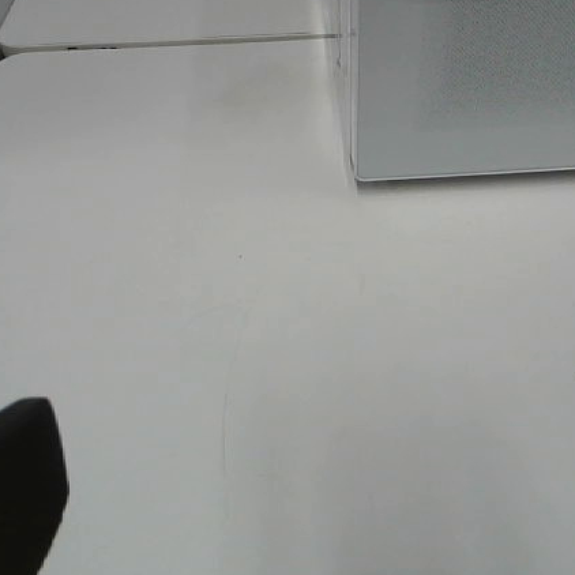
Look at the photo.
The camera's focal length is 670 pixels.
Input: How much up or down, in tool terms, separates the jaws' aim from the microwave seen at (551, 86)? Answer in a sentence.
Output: Looking through the wrist camera, the vertical separation between the gripper's forward line and the microwave seen at (551, 86) is 3.6 centimetres up.
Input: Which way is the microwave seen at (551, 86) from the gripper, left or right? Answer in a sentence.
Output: To line up with the microwave seen at (551, 86), the gripper must shift right.
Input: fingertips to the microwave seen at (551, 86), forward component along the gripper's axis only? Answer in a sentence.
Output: Only counting the approach direction, the microwave seen at (551, 86) is forward of the fingertip plane by 39.4 centimetres.
